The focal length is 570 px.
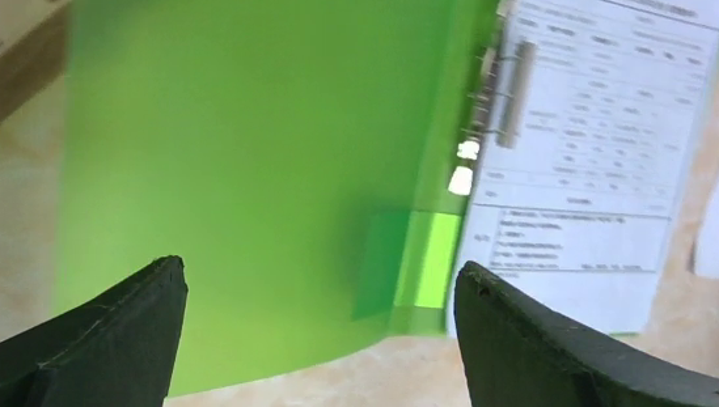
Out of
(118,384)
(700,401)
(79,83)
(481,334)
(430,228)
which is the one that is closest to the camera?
(700,401)

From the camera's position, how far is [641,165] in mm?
469

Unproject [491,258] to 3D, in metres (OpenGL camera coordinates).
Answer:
(0.097, -0.041, -0.429)

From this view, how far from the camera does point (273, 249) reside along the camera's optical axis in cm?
36.0

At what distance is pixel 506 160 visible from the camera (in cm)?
41.4

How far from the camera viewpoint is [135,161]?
31.4 cm

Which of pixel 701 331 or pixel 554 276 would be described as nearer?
pixel 554 276

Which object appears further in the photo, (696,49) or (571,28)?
(696,49)

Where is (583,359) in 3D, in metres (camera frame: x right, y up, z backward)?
(0.033, -0.023, -0.086)

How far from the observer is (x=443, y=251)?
413 mm

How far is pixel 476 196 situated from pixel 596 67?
132mm

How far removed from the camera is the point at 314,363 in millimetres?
394

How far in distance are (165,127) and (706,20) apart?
1.372ft

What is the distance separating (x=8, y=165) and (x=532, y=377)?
11.56 inches

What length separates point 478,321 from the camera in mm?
129

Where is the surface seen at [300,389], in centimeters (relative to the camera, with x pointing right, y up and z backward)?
(-4.2, -13.1, -39.5)

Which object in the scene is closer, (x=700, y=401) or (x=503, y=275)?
(x=700, y=401)

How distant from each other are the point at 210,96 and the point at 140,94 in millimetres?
39

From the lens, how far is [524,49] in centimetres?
39.7

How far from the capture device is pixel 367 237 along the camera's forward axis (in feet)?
1.26

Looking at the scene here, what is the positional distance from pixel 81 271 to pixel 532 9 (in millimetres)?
335

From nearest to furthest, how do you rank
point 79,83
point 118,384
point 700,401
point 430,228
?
1. point 700,401
2. point 118,384
3. point 79,83
4. point 430,228

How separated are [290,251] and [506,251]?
16.9 centimetres
